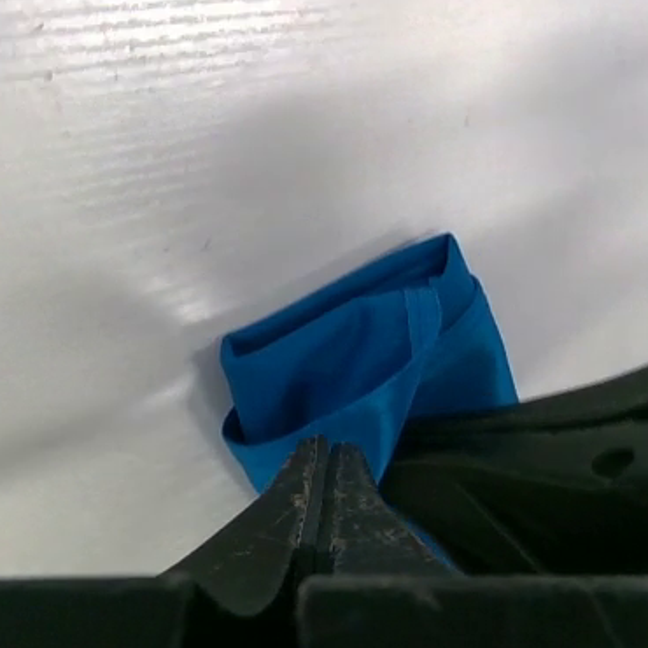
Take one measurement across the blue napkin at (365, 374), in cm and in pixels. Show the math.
Actual size: about 8.5 cm
Opposite edges: (228, 443), (491, 312)
Size in the image = sqrt((491 - 228)^2 + (443 - 312)^2) = 294 px
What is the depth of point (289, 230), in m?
0.178
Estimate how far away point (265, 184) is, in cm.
17.1
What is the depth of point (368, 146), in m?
0.183
